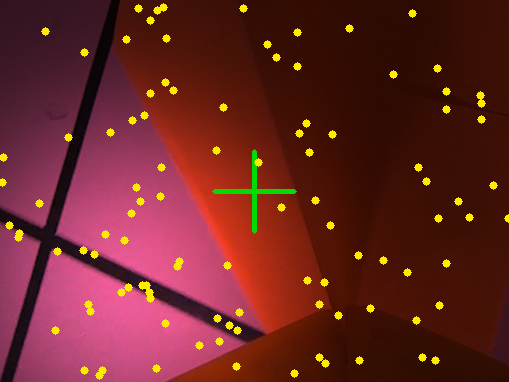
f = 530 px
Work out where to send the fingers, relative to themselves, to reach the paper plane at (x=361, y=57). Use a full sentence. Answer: The gripper-frame move from the fingertips to the paper plane at (x=361, y=57) is 4 mm to the right, 41 mm up and 33 mm forward.
